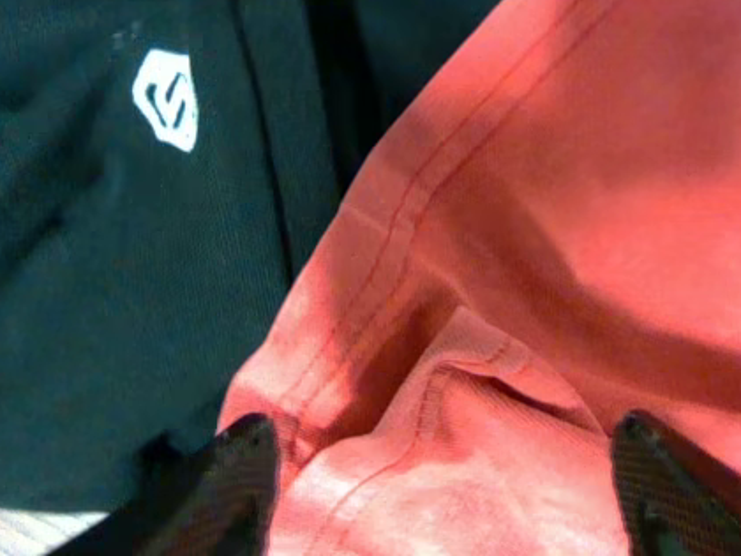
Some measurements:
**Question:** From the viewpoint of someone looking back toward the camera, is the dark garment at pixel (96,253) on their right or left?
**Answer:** right

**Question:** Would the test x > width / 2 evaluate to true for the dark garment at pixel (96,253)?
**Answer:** no

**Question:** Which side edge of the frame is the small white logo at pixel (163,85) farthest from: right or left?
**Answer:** right

